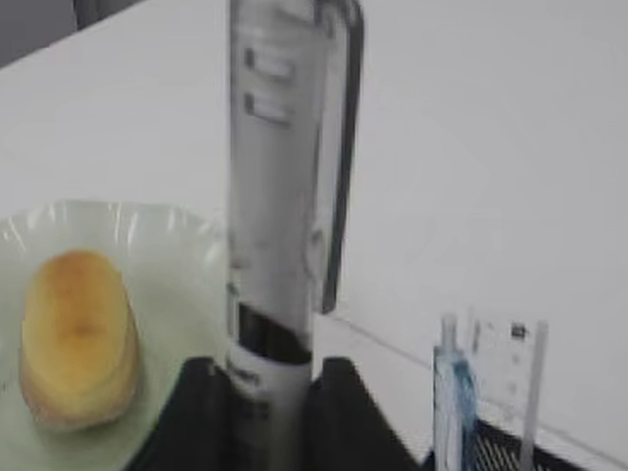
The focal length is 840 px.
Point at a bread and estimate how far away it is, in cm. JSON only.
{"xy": [81, 340], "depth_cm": 40.9}
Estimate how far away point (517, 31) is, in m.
0.826
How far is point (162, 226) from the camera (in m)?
0.517
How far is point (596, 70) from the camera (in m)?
0.753
